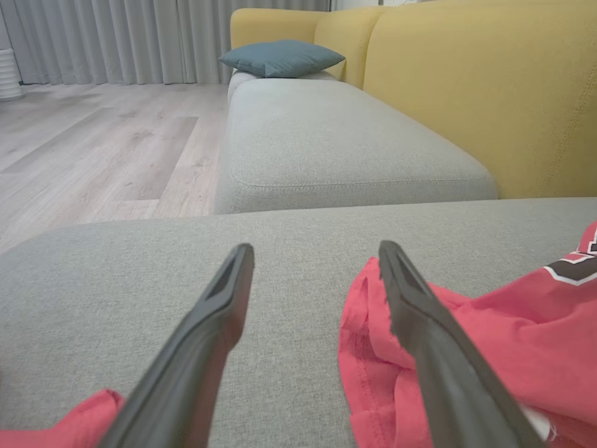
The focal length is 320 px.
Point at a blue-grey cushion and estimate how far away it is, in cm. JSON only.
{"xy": [280, 57], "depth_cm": 151.5}
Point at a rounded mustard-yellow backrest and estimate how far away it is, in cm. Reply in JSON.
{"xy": [520, 91], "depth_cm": 63.7}
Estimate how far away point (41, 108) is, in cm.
225.4
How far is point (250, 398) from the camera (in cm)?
19.4
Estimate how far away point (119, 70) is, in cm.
315.2
